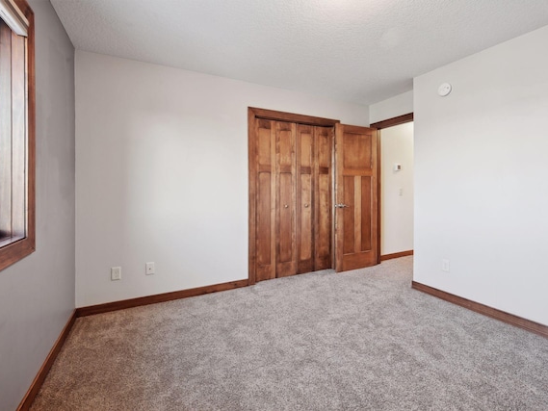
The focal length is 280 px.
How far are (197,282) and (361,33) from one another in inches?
111

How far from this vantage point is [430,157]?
297cm

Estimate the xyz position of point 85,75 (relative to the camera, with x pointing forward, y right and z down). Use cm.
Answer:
(253, -169, -117)

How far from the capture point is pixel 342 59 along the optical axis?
267 cm

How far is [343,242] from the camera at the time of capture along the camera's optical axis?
378cm

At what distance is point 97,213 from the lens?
259 centimetres

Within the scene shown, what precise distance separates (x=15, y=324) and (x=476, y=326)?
10.0 feet

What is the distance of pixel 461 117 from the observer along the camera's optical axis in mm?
2657

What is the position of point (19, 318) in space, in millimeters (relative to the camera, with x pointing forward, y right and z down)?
(1378, -1232, 547)

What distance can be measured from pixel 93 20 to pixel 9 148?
127cm

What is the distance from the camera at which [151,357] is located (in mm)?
1876

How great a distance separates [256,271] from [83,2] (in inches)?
113

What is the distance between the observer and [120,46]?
2460mm

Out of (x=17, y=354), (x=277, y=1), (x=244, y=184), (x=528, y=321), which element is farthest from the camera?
(x=244, y=184)

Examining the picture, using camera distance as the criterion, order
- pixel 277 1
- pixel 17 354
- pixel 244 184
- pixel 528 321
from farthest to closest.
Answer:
1. pixel 244 184
2. pixel 528 321
3. pixel 277 1
4. pixel 17 354

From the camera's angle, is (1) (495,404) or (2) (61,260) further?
(2) (61,260)

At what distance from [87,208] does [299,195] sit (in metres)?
2.33

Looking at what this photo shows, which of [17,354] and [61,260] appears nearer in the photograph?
[17,354]

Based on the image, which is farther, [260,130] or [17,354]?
[260,130]

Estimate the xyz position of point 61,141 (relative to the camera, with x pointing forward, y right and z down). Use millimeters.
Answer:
(2101, -1579, -480)

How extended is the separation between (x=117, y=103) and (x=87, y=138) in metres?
0.43

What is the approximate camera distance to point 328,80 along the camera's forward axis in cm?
319

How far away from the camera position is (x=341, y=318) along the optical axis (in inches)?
94.9
